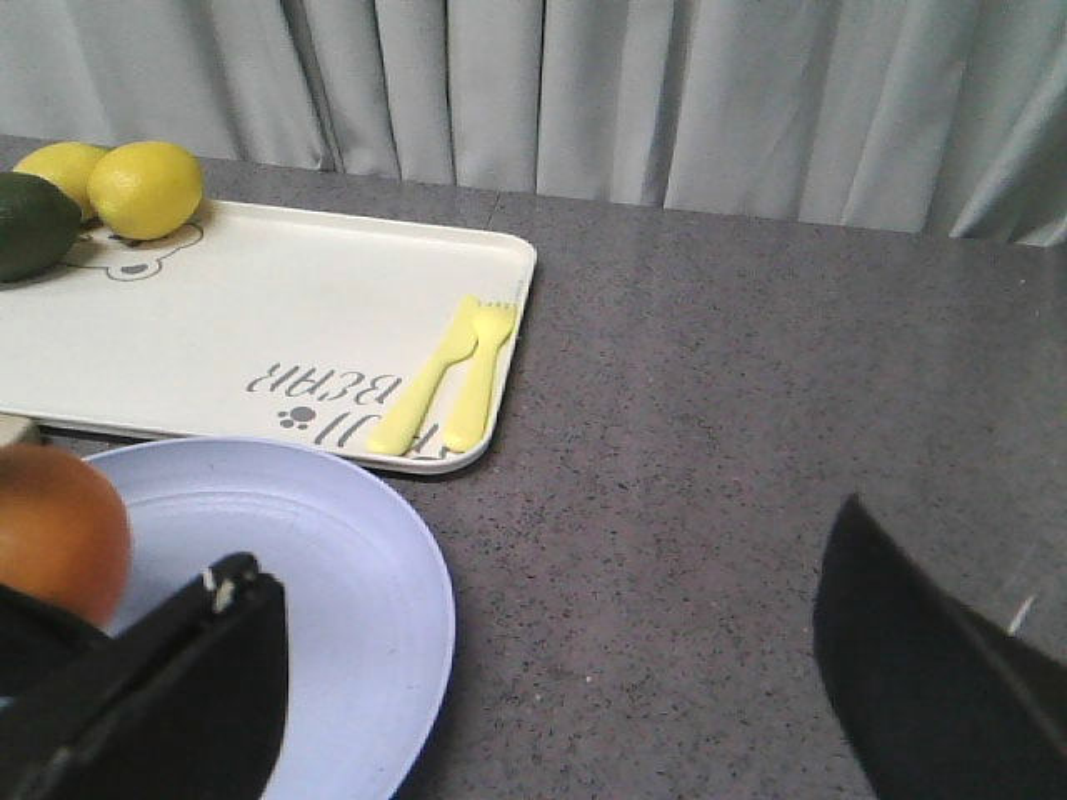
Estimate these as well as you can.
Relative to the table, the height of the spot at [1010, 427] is 0 mm.
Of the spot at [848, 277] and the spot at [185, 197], the spot at [848, 277] is lower.
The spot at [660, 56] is 122 mm above the table.
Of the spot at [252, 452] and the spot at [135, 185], the spot at [252, 452] is lower.
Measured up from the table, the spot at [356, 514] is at 20 mm.
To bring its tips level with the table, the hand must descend 199 mm.
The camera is 293 mm above the table.
